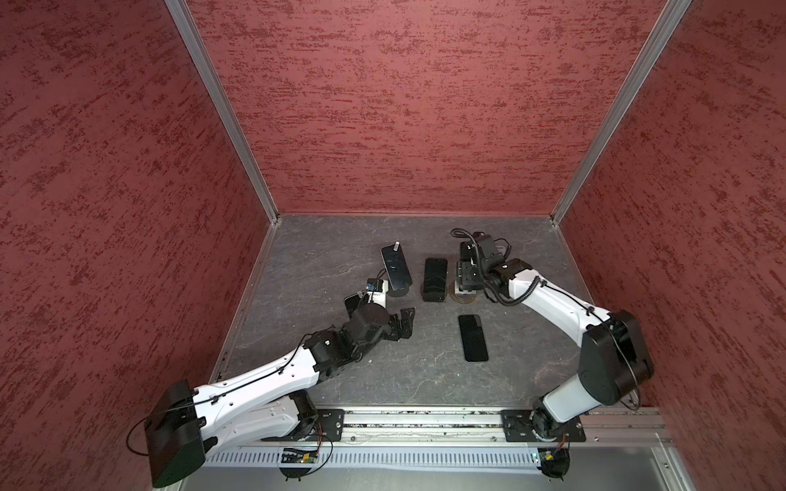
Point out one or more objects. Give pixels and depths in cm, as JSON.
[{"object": "white-edged black phone", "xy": [474, 344], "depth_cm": 88.6}, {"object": "purple phone on stand", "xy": [395, 262], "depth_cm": 96.2}, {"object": "black phone on wooden stand", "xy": [435, 270], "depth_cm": 92.1}]
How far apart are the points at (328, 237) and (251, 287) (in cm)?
32.6
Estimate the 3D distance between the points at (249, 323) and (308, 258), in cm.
28.7
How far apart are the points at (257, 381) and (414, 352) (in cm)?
49.6
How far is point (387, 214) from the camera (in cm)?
127.1
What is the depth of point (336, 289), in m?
1.014
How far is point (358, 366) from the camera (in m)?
0.852
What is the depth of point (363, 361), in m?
0.864
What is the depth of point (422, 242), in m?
1.150
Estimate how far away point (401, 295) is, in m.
0.997
